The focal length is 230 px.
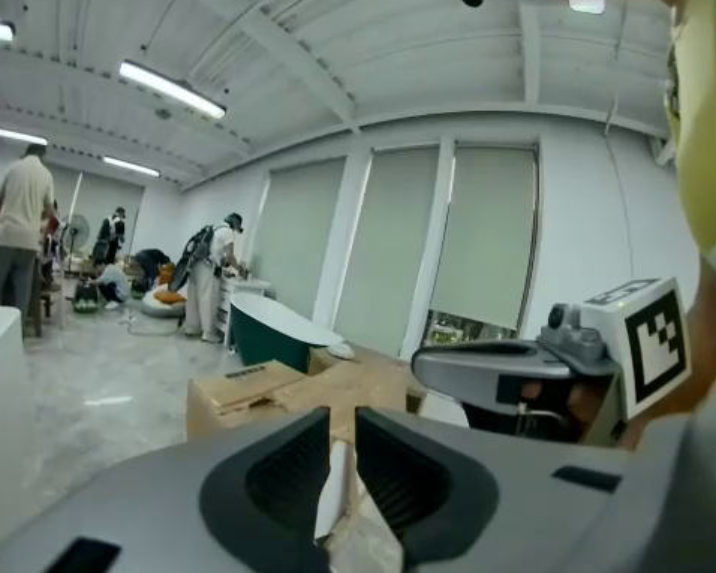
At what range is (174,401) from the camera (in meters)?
1.102

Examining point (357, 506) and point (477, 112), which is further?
point (477, 112)

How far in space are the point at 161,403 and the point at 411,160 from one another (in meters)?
2.938

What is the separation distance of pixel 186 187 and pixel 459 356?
6203 millimetres

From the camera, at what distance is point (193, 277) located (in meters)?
2.175

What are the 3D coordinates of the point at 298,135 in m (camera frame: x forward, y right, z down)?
(2.516, -0.705, -1.926)

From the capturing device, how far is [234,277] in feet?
8.588

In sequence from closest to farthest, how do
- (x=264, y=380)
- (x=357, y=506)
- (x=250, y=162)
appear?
(x=357, y=506), (x=264, y=380), (x=250, y=162)

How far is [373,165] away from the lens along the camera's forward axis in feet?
7.679

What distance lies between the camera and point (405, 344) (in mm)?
1859

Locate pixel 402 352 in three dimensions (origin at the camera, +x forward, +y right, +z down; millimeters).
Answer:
(1865, 380, 556)

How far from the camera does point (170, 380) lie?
1.288 metres

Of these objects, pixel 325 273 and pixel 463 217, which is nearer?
pixel 463 217

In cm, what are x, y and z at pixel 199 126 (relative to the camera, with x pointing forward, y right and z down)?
(229.7, -207.5, -223.7)

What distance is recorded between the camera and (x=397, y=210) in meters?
2.141

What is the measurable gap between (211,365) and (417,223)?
2.308 meters

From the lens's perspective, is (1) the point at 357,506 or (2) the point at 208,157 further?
(2) the point at 208,157

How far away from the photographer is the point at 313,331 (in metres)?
2.065

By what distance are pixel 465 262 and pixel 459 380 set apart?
6.143 feet

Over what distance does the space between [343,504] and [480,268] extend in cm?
180.8

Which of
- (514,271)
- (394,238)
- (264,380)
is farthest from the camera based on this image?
(394,238)

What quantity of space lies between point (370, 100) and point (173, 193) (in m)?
5.044

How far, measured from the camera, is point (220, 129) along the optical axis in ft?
8.347
